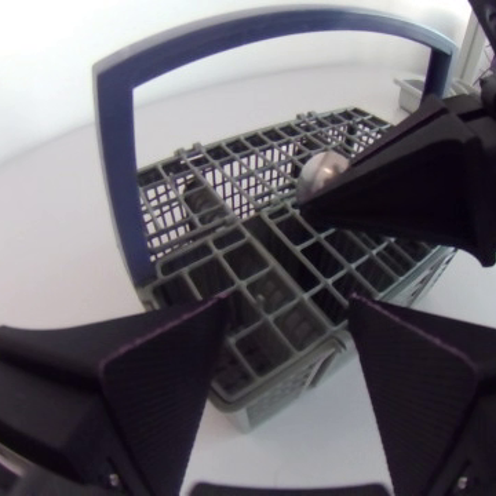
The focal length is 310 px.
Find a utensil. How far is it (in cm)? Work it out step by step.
Position in the image: (320, 168)
Opposite edges: (297, 188), (340, 154)
Size in the image = √((340 − 297)² + (188 − 154)²) = 55 px
Real size ≈ 2.7 cm
Distance = focal length × real size ÷ size in the image = 310 × 2.7 ÷ 55 = 15.2 cm
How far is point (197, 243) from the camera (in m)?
0.135
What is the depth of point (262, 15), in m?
0.083
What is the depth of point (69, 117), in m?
0.426
